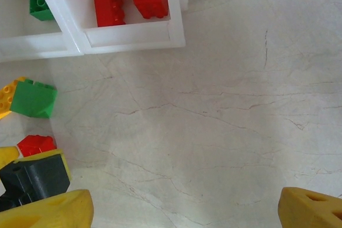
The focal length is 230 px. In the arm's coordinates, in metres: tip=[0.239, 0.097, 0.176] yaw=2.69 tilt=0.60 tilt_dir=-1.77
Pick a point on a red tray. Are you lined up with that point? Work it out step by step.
Red tray: at (132, 37)
Where the gripper would land if lowered vertically: (209, 163)
Gap right in the picture ≈ -0.077 m
Gap up in the picture ≈ 0.135 m
Picture right, in the arm's axes = (cos(yaw), sin(yaw)) = (cos(2.69), sin(2.69)) = (-0.900, 0.436)
Picture up, in the arm's axes = (-sin(yaw), cos(yaw)) = (-0.436, -0.900)
Move = gap right · picture right + gap up · picture up = -0.077 · (-0.900, 0.436) + 0.135 · (-0.436, -0.900) = (0.010, -0.155) m
New position = tip + move = (0.239, 0.097) + (0.010, -0.155) = (0.249, -0.058) m
Distance to move = √(0.010² + (-0.155)²) = 0.155 m
Lined up (within 0.02 m)? 0.155 ≥ 0.02, so no
